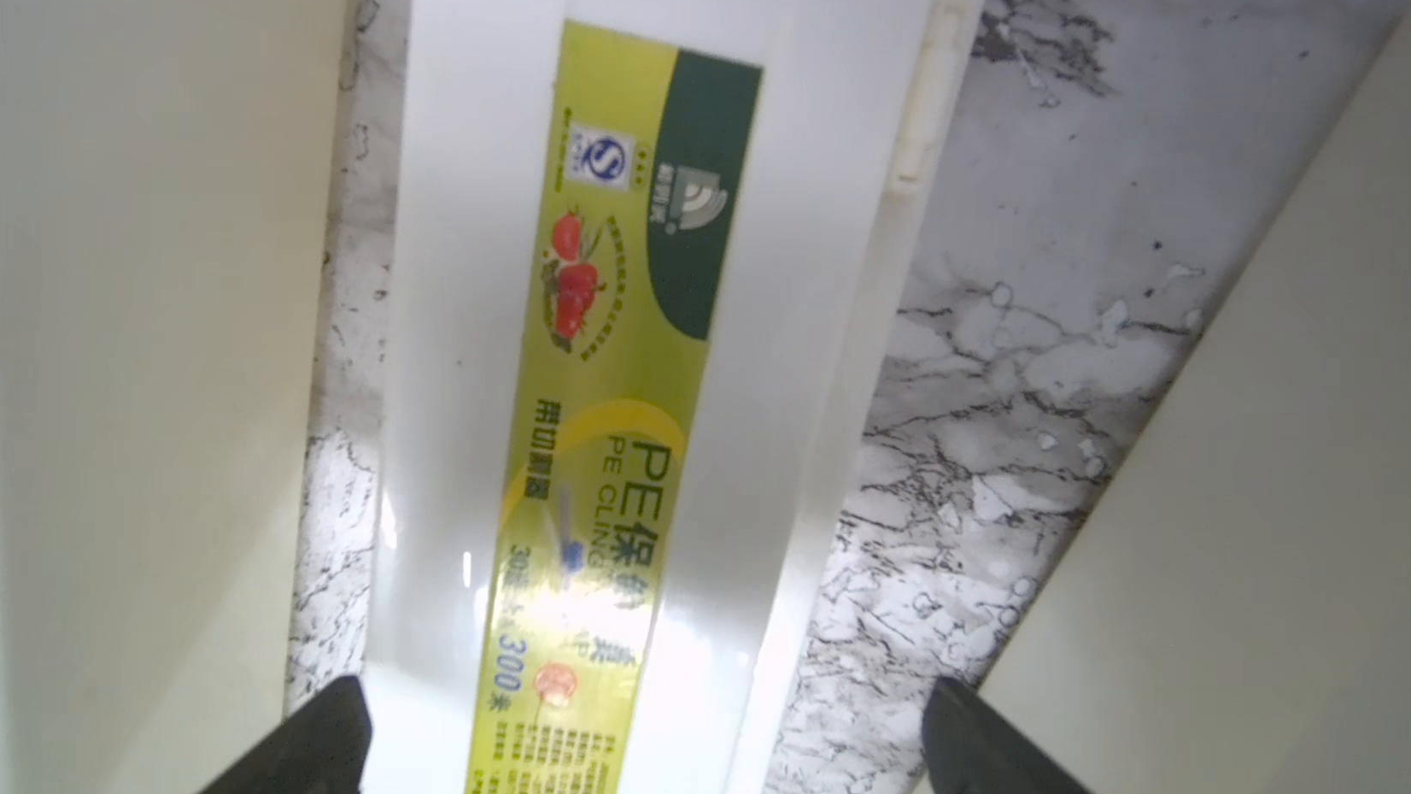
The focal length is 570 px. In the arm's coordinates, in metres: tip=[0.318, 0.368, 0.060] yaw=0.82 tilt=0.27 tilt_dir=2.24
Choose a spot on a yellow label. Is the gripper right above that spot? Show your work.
Yellow label: at (650, 119)
Going straight down, the gripper lands at: (654, 694)
Error right in the image ≈ -0.001 m
Error up in the image ≈ 0.088 m
Image right, in the arm's axes = (cos(yaw), sin(yaw)) = (cos(0.82), sin(0.82)) = (0.682, 0.731)
Image up, in the arm's axes = (-sin(yaw), cos(yaw)) = (-0.731, 0.682)
Move = error right × image right + error up × image up = -0.001 × (0.682, 0.731) + 0.088 × (-0.731, 0.682) = (-0.065, 0.059) m
Target = tip + move = (0.318, 0.368) + (-0.065, 0.059) = (0.253, 0.427) m
Distance to move = √((-0.065)² + 0.059²) = 0.088 m
Lined up (within 0.02 m)? 0.088 ≥ 0.02, so no
